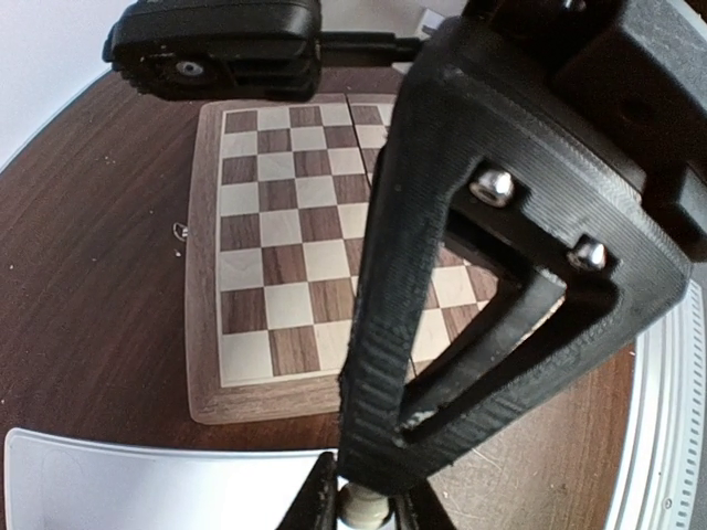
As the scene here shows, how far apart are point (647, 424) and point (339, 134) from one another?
1.299 feet

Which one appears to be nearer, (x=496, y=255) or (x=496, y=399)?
(x=496, y=399)

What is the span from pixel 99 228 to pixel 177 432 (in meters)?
0.189

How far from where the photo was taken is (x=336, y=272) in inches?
10.04

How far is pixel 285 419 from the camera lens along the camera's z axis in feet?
0.754

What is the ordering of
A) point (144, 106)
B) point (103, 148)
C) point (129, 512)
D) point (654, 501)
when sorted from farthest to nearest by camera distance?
point (144, 106), point (103, 148), point (654, 501), point (129, 512)

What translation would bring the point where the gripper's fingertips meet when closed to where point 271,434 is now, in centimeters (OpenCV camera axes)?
(-6.2, 5.1, 13.1)

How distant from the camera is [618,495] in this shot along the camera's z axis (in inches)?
9.00

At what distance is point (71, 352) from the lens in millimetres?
219

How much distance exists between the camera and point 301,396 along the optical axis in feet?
0.704

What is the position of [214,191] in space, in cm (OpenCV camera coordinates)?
(-11.7, -6.6, 27.1)

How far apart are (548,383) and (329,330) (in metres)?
0.184

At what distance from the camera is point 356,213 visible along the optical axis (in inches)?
11.00

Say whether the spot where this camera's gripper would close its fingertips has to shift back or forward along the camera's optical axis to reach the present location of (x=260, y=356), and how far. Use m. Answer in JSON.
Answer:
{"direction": "forward", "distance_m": 0.129}

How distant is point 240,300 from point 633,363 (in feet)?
1.152

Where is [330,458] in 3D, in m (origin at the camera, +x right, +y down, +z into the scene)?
(-0.008, 0.047, 0.087)

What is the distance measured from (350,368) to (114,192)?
33.0 centimetres

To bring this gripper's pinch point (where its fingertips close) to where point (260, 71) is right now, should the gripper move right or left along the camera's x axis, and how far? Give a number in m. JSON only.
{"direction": "left", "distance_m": 0.025}

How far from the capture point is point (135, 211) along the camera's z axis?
28.0cm

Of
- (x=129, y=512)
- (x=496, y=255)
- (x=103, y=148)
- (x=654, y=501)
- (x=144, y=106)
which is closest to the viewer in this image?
(x=496, y=255)

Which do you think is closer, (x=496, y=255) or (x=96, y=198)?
(x=496, y=255)

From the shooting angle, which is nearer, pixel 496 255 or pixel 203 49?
pixel 203 49

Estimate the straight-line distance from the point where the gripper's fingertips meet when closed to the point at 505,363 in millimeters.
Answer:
52

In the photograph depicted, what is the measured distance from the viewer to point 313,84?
0.268 ft

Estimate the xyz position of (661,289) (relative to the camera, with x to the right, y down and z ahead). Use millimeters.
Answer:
(53, 2, 52)

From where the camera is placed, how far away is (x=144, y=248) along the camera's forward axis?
0.266 metres

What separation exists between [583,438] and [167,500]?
12.36 inches
